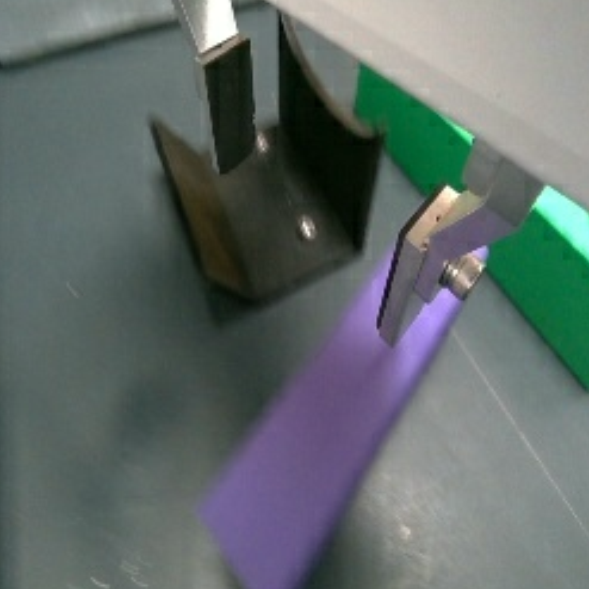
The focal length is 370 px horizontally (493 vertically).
Along the viewing direction, how far away is the fixture @ x=265, y=196? Use a full sentence.
The distance between the lens and the fixture @ x=265, y=196 is 0.262 meters.
what is distance of the spot at x=177, y=513 to the camera
Use a full sentence.
The image puts the spot at x=177, y=513 at a depth of 0.174 meters.
How far does the camera sit from the spot at x=439, y=470? Use a full sentence.
Relative to the camera, the spot at x=439, y=470 sits at a depth of 0.186 meters.
the depth at the spot at x=98, y=468? Use a full sentence.
The range from the camera to the spot at x=98, y=468 is 0.182 meters.
Camera distance of the spot at x=75, y=280? Use a full sentence.
The camera is separated from the spot at x=75, y=280 by 0.235 meters.
Which of these is closer to the viewer: the spot at x=199, y=399 or the spot at x=397, y=141? Use a full sentence.
Looking at the spot at x=199, y=399 and the spot at x=397, y=141, what sits nearer the lens is the spot at x=199, y=399.
